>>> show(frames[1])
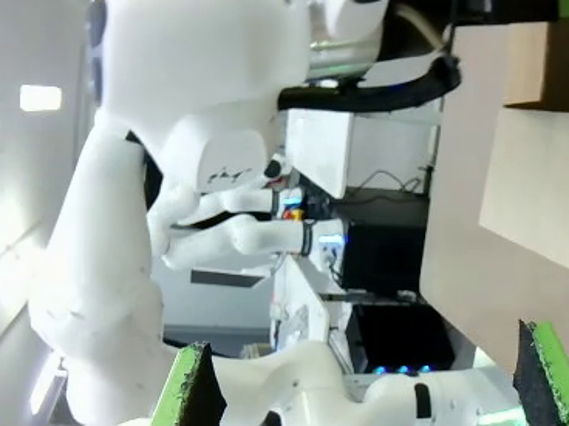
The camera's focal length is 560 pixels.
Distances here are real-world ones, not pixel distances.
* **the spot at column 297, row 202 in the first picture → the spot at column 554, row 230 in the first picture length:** 1.88 m
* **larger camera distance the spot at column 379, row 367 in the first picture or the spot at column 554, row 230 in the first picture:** The spot at column 379, row 367 in the first picture
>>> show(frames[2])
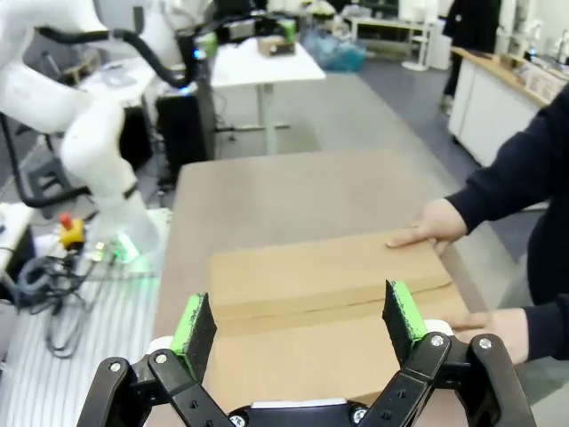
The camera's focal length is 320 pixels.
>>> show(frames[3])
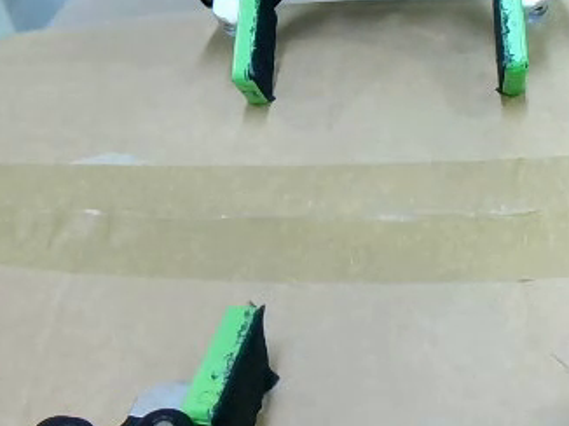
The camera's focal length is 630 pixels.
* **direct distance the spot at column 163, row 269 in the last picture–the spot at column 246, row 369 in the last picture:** 0.07 m
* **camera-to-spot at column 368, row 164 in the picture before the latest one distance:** 0.84 m
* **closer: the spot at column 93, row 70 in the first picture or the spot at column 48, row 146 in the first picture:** The spot at column 93, row 70 in the first picture
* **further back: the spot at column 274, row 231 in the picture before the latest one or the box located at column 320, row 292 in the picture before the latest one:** The spot at column 274, row 231 in the picture before the latest one
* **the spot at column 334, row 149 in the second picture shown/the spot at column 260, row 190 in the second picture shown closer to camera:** The spot at column 260, row 190 in the second picture shown
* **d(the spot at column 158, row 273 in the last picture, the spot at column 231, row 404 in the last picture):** 0.08 m
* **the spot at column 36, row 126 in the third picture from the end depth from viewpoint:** 4.35 m
